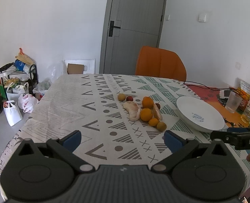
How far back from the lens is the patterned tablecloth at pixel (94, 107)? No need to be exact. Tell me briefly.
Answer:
Depth: 38 centimetres.
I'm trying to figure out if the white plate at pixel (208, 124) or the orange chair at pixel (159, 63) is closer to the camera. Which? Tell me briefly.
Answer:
That would be the white plate.
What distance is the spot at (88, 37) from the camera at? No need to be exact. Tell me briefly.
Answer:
153 centimetres or so.
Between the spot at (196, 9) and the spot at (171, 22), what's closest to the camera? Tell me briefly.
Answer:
I'd say the spot at (196, 9).
